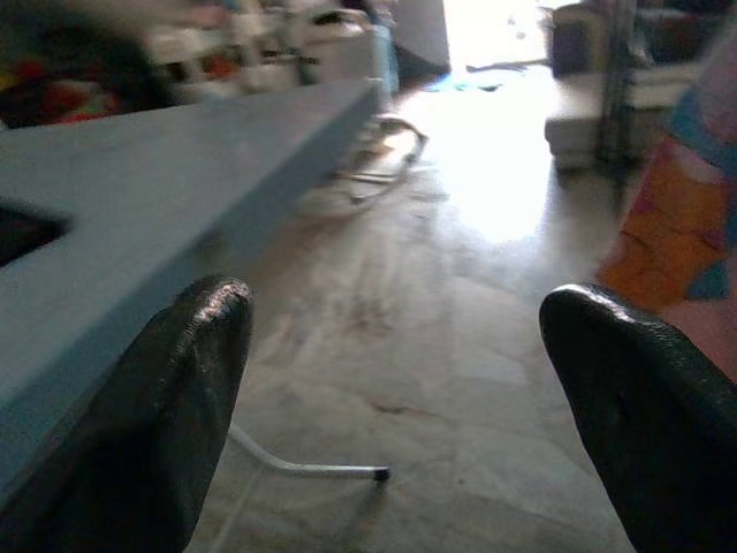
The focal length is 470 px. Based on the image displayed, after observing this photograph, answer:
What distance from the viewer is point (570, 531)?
2.607 feet

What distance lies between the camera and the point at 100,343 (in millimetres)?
217

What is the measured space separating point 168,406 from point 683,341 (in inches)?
2.93

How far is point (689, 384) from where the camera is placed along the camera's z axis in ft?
0.205

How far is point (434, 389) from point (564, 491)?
1.106 ft

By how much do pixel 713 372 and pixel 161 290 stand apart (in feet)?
0.801

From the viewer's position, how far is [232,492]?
97.8cm

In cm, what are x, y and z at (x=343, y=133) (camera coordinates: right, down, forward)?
(-2.8, -13.5, 44.5)

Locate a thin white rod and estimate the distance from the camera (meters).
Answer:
(306, 467), 0.874 meters

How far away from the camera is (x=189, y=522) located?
7.0cm

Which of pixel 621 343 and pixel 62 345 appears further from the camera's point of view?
pixel 62 345

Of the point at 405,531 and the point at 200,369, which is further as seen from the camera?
the point at 405,531

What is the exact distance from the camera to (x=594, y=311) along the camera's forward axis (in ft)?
0.272

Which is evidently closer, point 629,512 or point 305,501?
point 629,512

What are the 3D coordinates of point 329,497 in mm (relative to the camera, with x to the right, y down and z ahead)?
(-86, 438, 922)

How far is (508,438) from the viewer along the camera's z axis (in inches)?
36.95

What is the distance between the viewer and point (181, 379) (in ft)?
0.212

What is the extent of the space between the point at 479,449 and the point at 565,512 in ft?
0.602
